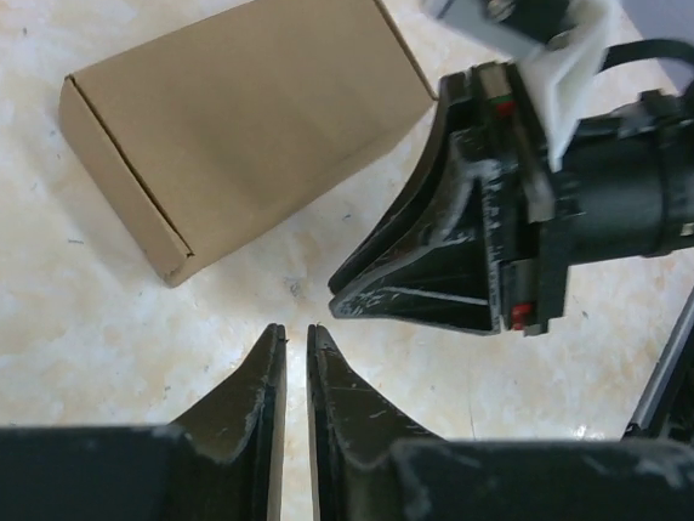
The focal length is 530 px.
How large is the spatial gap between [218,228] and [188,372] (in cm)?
8.2

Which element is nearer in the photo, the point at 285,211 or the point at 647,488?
the point at 647,488

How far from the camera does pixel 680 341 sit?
47.1cm

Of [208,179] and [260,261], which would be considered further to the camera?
[260,261]

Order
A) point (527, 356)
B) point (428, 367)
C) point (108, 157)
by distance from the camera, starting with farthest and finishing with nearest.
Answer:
point (527, 356)
point (428, 367)
point (108, 157)

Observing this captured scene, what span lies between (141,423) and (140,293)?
6.4 centimetres

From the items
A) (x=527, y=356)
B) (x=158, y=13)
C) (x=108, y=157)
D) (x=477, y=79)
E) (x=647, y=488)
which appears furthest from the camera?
(x=527, y=356)

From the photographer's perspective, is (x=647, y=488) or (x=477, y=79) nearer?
(x=647, y=488)

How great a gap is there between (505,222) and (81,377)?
19.7 cm

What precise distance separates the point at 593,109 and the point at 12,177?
454 millimetres

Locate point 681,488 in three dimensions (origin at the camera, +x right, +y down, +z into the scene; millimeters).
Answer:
(20, 14, 33)

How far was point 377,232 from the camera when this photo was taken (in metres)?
0.245

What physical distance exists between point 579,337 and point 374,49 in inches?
10.43

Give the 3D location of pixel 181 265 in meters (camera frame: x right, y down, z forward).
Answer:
(-0.074, 0.002, 0.229)

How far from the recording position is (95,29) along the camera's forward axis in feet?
0.879

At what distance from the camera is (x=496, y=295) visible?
22.0 cm

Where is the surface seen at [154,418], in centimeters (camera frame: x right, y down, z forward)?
(-9.5, 7.7, 24.8)

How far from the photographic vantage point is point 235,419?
81mm

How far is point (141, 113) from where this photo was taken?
220 mm

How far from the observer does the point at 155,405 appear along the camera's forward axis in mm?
249

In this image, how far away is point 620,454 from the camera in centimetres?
3.4

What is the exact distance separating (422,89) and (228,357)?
0.612 ft

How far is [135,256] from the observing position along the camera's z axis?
257mm
